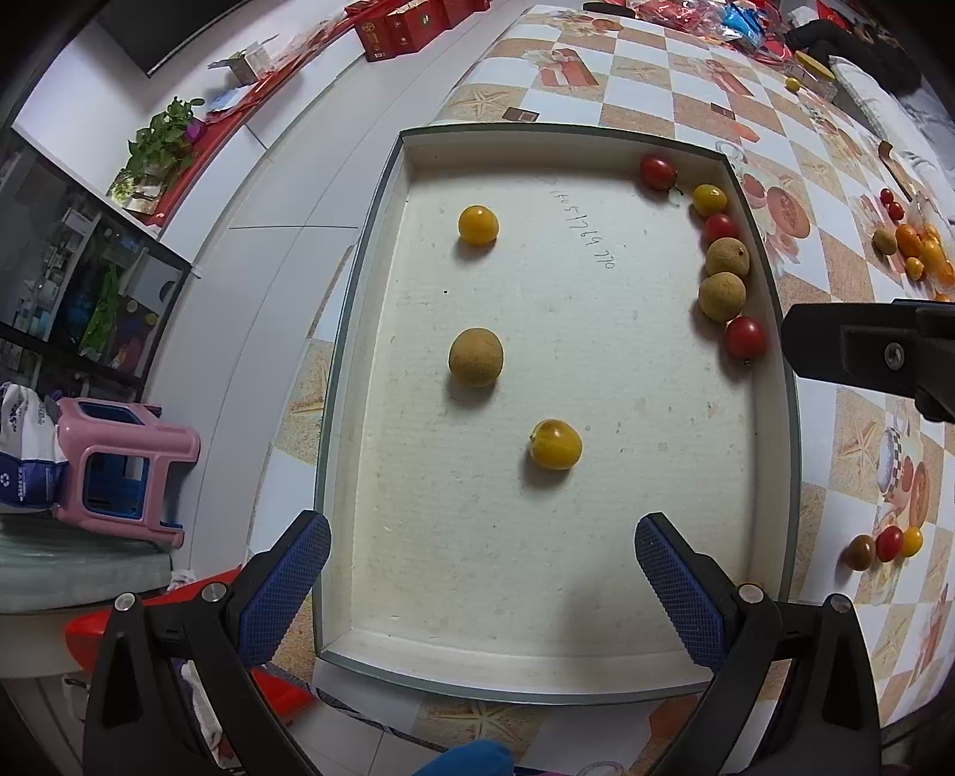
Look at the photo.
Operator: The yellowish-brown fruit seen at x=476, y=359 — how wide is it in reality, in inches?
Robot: I'd estimate 1 in.
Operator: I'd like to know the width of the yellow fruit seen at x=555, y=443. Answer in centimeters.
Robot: Maybe 2 cm.
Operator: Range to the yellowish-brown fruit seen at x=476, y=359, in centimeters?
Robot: Depth: 15 cm.
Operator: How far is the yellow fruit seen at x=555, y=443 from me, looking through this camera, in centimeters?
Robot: The yellow fruit seen at x=555, y=443 sits about 14 cm away.
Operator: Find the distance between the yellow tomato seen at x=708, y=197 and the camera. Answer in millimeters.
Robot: Approximately 162 mm.
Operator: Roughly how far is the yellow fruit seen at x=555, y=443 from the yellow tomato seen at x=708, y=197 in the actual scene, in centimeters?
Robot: My estimate is 18 cm.
